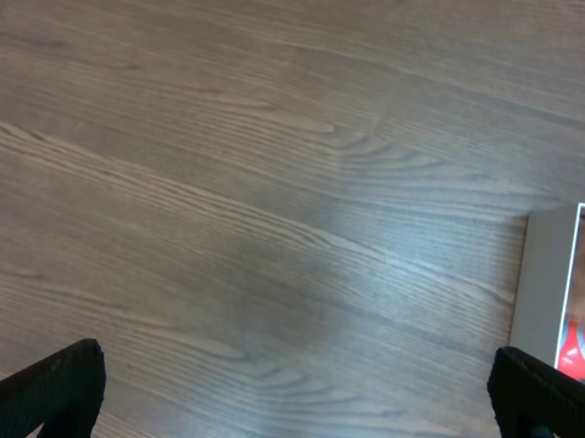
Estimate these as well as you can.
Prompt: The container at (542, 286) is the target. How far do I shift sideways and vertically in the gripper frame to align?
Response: 9 in to the right; 6 in down

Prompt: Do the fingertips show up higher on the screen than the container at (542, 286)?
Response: no

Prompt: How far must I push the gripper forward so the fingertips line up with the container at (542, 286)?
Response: ~10 in

